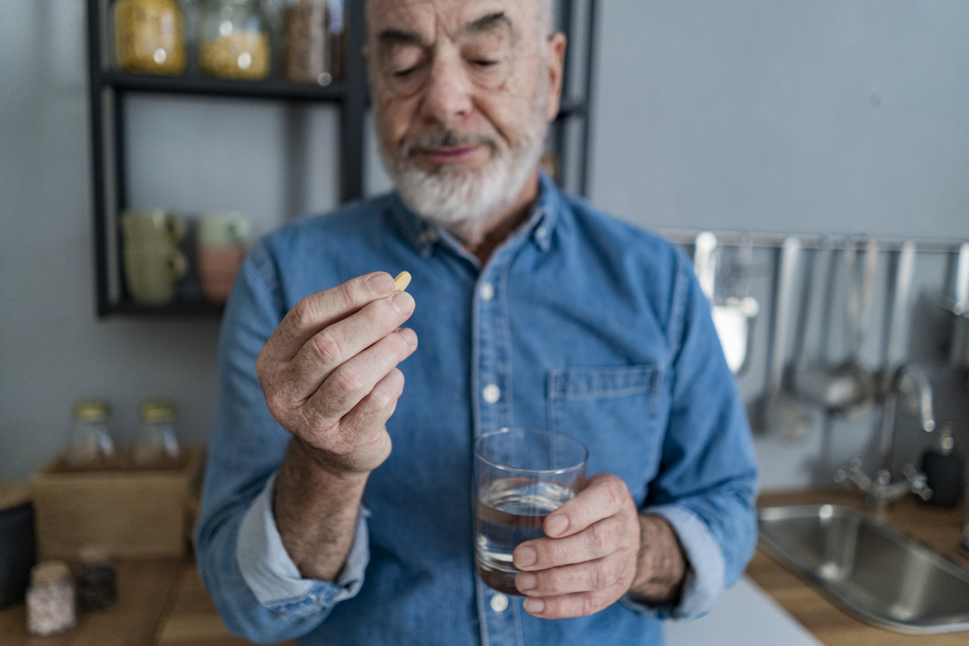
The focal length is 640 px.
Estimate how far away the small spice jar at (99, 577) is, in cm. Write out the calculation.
Edge pixels: (94, 544), (97, 609)
True size ≈ 6.2 cm
Apparent size = √((97 - 94)² + (609 - 544)²) = 65 px
Depth = focal length · true size / apparent size = 640 · 6.2 / 65 = 61.0 cm
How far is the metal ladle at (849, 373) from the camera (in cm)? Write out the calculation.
Edge pixels: (850, 239), (849, 411)
True size ≈ 35.0 cm
Apparent size = √((850 - 849)² + (411 - 239)²) = 172 px
Depth = focal length · true size / apparent size = 640 · 35.0 / 172 = 130.2 cm
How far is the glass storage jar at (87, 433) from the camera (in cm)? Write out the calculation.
Edge pixels: (91, 398), (91, 468)
True size ≈ 11.3 cm
Apparent size = 468 - 398 = 70 px
Depth = focal length · true size / apparent size = 640 · 11.3 / 70 = 103.3 cm
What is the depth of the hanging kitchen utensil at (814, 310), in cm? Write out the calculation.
Edge pixels: (825, 236), (804, 401)
True size ≈ 35.8 cm
Apparent size = √((825 - 804)² + (401 - 236)²) = 166 px
Depth = focal length · true size / apparent size = 640 · 35.8 / 166 = 138.0 cm
